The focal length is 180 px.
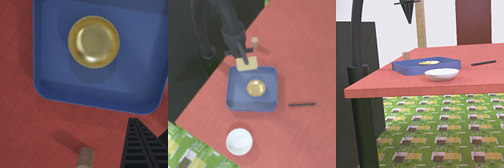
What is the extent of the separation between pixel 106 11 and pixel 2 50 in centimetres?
20.3

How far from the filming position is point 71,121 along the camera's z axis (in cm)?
37.9

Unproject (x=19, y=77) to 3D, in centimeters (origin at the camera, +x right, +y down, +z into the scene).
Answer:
(-12.4, -1.3, 35.9)

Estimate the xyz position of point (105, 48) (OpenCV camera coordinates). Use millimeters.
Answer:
(38, -62, 301)

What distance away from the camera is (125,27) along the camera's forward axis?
0.287m

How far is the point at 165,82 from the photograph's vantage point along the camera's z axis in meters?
0.283

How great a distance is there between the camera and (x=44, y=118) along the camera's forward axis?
0.388 m

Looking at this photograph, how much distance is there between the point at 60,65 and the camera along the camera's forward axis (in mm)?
332

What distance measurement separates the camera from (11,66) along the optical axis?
13.88 inches

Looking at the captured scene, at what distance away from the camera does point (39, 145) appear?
1.375 ft

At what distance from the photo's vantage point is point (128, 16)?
280 millimetres

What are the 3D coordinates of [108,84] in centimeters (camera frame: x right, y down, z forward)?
(4.7, 0.1, 33.0)

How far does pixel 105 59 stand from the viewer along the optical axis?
30.1 cm
